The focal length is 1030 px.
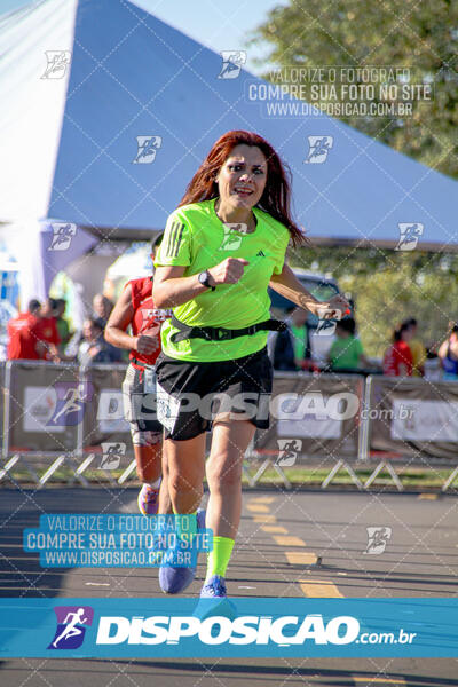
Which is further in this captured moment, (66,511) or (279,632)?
(66,511)

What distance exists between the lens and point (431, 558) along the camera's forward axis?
262 inches

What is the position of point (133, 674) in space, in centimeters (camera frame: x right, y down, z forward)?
(-33, 115, 359)

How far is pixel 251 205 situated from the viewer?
14.4 feet

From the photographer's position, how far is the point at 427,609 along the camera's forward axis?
4797 millimetres

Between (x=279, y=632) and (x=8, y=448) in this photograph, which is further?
(x=8, y=448)

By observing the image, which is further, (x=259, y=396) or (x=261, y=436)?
(x=261, y=436)

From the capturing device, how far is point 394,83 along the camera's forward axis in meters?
23.4

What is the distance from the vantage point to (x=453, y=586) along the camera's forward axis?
219 inches

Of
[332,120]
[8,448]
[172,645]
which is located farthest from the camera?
[332,120]

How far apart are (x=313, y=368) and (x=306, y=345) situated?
144 cm

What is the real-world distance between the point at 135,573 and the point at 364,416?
5.83 m

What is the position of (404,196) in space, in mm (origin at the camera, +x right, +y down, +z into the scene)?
(2223, -1861, 13039)

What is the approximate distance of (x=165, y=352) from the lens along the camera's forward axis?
4566 mm

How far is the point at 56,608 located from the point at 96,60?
9.62 meters

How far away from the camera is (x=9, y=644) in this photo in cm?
389

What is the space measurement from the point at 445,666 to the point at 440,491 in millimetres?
7742

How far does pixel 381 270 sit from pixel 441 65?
19.7ft

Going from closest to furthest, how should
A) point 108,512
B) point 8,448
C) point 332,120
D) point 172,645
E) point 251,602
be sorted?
point 172,645 → point 251,602 → point 108,512 → point 8,448 → point 332,120

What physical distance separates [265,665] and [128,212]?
9.28 m

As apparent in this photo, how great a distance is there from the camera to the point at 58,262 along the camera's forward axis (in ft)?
41.4

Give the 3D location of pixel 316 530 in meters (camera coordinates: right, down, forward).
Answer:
(0.69, 1.46, 8.06)

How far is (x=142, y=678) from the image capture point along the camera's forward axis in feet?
11.7
